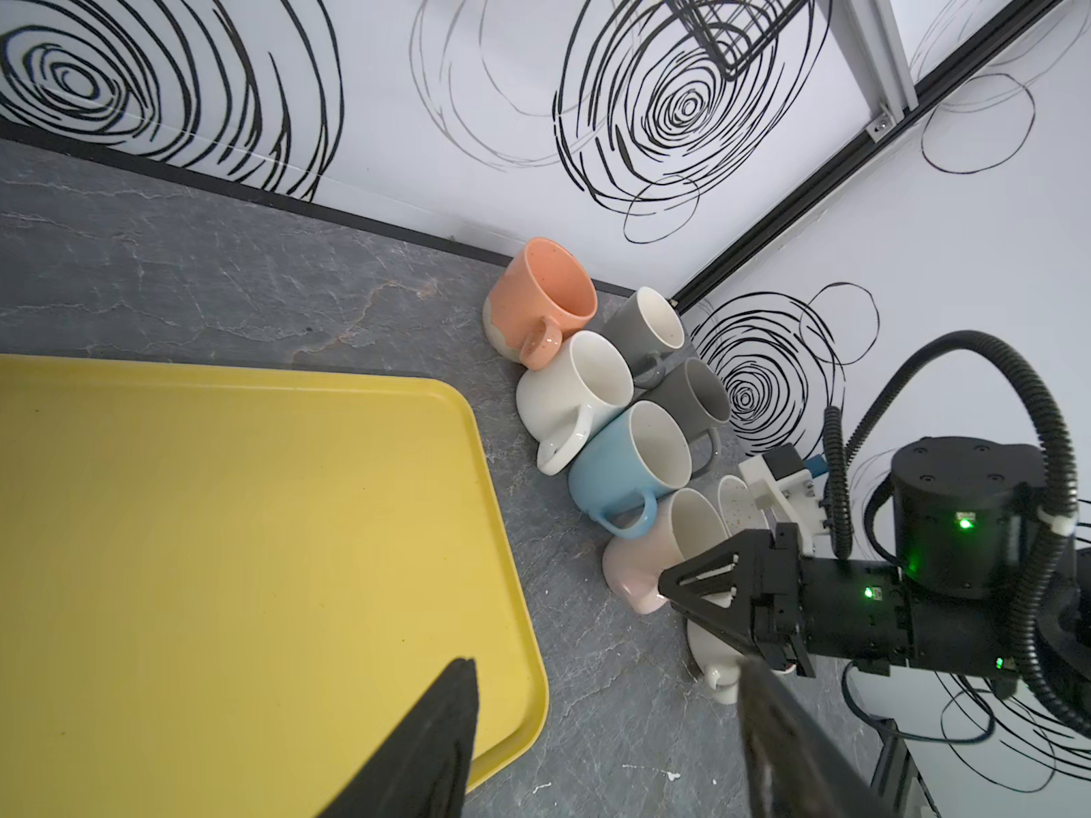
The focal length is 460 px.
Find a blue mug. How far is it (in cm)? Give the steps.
Location: (633, 464)
Endpoints: (591, 518), (673, 418)
Size in pixels = √((673 − 591)² + (518 − 418)²) = 129 px
Physical size ≈ 11.8 cm
Distance from the camera = focal length × physical size / size in pixels = 460 × 11.8 / 129 = 42.1 cm
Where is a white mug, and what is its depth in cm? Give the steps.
Location: (688, 529)
Endpoints: (617, 594), (706, 498)
Size in pixels = √((706 − 617)² + (594 − 498)²) = 131 px
Physical size ≈ 11.4 cm
Distance from the camera = focal length × physical size / size in pixels = 460 × 11.4 / 131 = 40.0 cm
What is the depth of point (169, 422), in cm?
26.2
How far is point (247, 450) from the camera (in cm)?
28.2
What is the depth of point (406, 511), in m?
0.33
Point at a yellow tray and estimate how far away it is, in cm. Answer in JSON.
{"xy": [238, 560], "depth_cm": 25.6}
